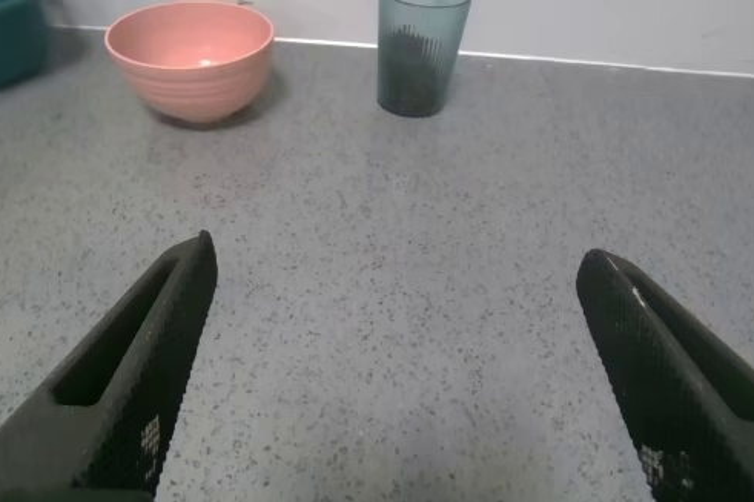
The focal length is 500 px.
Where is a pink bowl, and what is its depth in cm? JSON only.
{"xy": [189, 46], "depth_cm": 50.7}
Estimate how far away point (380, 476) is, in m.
0.260
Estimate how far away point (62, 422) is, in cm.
7.2
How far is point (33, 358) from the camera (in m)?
0.298
